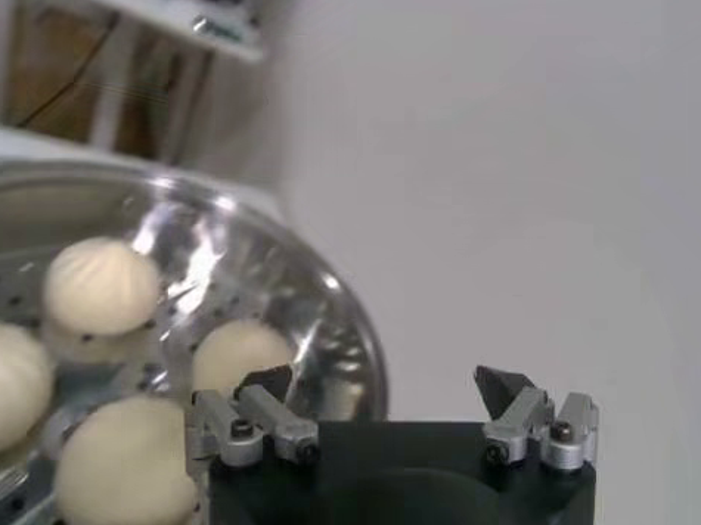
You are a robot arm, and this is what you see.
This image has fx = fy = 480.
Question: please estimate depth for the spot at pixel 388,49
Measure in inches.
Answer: Relative to the camera, the spot at pixel 388,49 sits at a depth of 27.5 in.

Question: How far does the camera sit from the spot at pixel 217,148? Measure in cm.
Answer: The camera is separated from the spot at pixel 217,148 by 131.7 cm.

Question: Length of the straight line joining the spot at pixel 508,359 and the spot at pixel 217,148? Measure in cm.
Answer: The spot at pixel 508,359 and the spot at pixel 217,148 sit about 108.2 cm from each other.

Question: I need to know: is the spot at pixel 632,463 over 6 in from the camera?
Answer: Yes.

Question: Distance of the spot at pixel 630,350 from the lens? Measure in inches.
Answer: The distance between the lens and the spot at pixel 630,350 is 14.1 in.

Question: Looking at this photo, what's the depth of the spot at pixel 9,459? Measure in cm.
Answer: The z-distance from the camera to the spot at pixel 9,459 is 25.6 cm.

